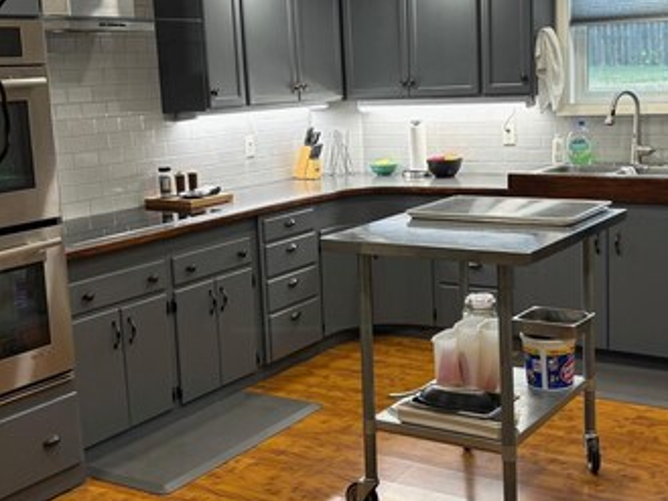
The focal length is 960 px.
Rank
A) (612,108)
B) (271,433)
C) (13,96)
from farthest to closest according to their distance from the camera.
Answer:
(612,108) > (271,433) > (13,96)

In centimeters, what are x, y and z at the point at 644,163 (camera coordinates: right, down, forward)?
(164, -46, 496)

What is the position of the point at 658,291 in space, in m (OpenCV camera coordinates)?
(1.54, 0.19, 4.47)

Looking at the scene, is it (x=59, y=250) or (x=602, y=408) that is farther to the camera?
(x=602, y=408)

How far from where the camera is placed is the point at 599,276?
4.64 meters

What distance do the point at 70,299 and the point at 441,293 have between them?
2.19 m

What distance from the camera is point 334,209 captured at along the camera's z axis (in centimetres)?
512

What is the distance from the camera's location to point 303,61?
530 cm

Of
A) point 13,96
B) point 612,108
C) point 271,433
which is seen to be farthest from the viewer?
point 612,108

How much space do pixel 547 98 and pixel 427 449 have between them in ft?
7.49

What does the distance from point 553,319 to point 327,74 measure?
2539 mm

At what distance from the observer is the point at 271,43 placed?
507 cm

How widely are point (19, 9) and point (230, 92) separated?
1.65 metres

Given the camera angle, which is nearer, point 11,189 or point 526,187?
point 11,189

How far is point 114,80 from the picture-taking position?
182 inches

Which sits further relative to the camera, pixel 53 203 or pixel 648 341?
pixel 648 341

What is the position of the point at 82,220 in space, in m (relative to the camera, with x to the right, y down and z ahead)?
(-1.15, -0.14, 4.44)

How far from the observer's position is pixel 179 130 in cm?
499

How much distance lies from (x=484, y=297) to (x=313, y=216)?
5.86ft

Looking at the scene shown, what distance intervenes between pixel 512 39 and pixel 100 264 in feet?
8.47

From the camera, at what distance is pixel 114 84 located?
4616 mm

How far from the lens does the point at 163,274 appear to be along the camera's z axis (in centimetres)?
408

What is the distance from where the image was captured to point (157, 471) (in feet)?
12.3
